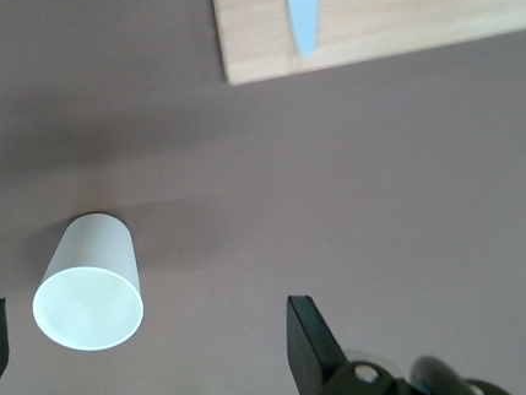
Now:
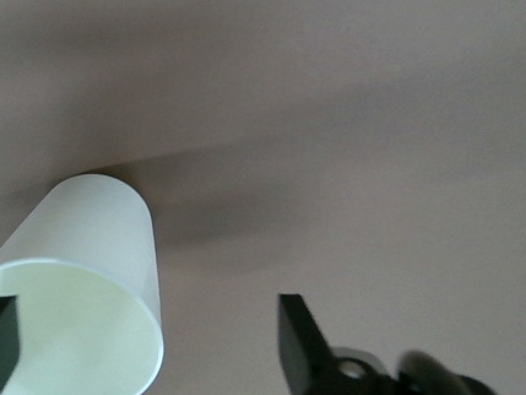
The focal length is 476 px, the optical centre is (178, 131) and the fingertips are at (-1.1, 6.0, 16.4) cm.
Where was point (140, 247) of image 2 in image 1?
[128, 258]
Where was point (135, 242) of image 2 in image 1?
[124, 252]
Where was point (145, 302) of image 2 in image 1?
[132, 285]
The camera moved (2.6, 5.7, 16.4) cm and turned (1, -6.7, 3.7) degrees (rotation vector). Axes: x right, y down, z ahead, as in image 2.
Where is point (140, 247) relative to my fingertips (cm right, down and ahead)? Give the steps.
In image 1: (128, 258)
Lens distortion: small
With the camera's turn undone = (128, 258) rotated by (-1, 6.7, -3.7) degrees = (192, 268)
Shift in x = 192 - 140 = 52 px
Pixels from centre = 192 - 178 = 14 px
Depth = (focal length × move right - pixels from centre × move ahead) / shift = (476 × 2.6 - 14 × 16.4) / 52 = (1237.6 - 229.6) / 52 = 1008 / 52 = 19.4 cm
Right of the camera = (x - centre x) × depth / focal length = (140 - 178) × 19.4 / 476 = -1.5 cm
Down from the camera = (y - centre y) × depth / focal length = (247 - 131) × 19.4 / 476 = 4.7 cm
From the fingertips = (right, down, depth) - fingertips = (-1.5, 4.7, 19.4) - (-1.1, 6.0, 16.4) = (-0.4, -1.3, 3.0) cm
Would the fingertips close on that exact spot? no
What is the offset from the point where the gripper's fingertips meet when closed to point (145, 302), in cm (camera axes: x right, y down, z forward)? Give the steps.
In image 1: (132, 285)
Lens distortion: small
With the camera's turn undone = (132, 285) rotated by (-1, 6.7, -3.7) degrees = (198, 295)
Shift in x = 198 - 145 = 53 px
Pixels from centre = 198 - 178 = 20 px
Depth = (focal length × move right - pixels from centre × move ahead) / shift = (476 × 2.6 - 20 × 16.4) / 53 = (1237.6 - 328) / 53 = 909.6 / 53 = 17.2 cm
Right of the camera = (x - centre x) × depth / focal length = (145 - 178) × 17.2 / 476 = -1.2 cm
Down from the camera = (y - centre y) × depth / focal length = (302 - 131) × 17.2 / 476 = 6.2 cm
From the fingertips = (right, down, depth) - fingertips = (-1.2, 6.2, 17.2) - (-1.1, 6.0, 16.4) = (-0.1, 0.2, 0.8) cm
Would the fingertips close on that exact spot? maybe
